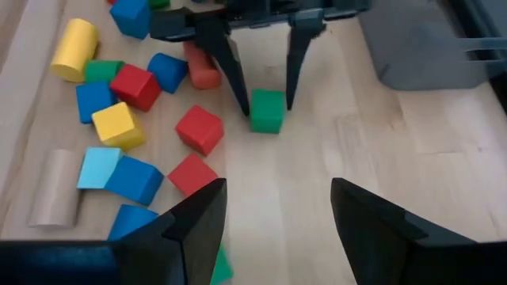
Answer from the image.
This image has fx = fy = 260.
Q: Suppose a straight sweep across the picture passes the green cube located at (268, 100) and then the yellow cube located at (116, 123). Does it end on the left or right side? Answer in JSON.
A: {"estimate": "left"}
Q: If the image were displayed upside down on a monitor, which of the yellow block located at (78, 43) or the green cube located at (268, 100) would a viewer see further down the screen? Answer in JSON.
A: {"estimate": "the yellow block"}
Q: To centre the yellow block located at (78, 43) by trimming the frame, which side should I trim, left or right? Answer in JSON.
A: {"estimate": "right"}
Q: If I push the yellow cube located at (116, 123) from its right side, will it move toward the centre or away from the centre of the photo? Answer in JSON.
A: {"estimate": "away from the centre"}
